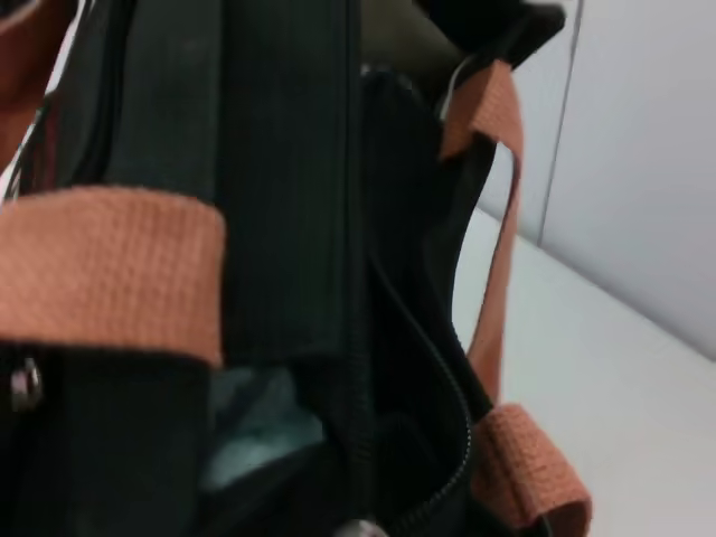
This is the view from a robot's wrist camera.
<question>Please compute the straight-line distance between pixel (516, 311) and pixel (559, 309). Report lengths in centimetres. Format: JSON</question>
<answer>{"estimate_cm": 3}</answer>
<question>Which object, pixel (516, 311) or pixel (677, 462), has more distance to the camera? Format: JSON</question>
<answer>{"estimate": "pixel (516, 311)"}</answer>
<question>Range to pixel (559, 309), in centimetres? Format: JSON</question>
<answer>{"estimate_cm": 53}</answer>
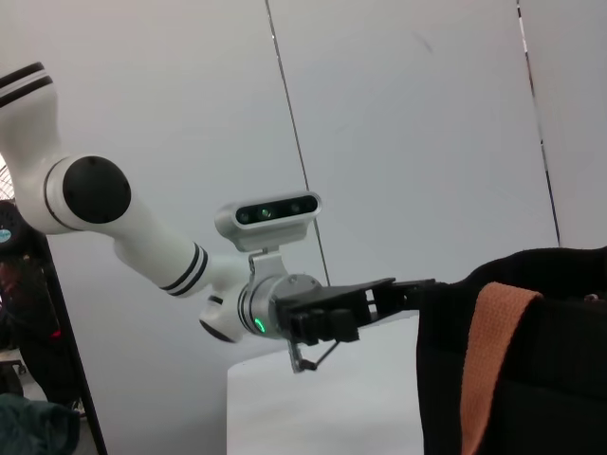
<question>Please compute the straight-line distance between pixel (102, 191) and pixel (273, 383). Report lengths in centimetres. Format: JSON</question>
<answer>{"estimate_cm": 38}</answer>
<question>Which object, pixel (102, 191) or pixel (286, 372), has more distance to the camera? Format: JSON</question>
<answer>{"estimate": "pixel (286, 372)"}</answer>
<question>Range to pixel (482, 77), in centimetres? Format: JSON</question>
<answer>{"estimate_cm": 90}</answer>
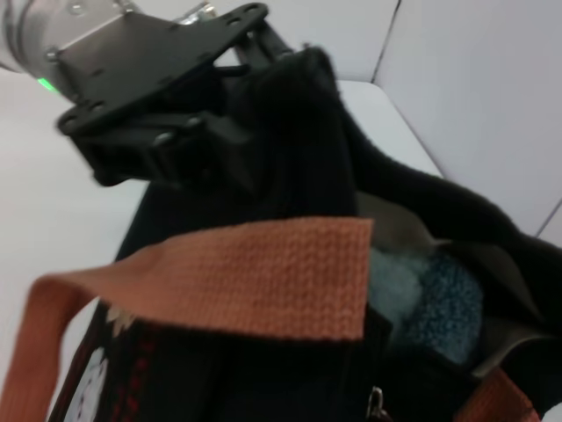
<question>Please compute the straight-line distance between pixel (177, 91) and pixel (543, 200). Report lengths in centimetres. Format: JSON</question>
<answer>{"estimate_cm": 45}</answer>
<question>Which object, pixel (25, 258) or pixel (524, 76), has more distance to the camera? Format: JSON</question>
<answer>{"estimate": "pixel (524, 76)"}</answer>
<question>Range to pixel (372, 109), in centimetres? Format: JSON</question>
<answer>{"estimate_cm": 75}</answer>
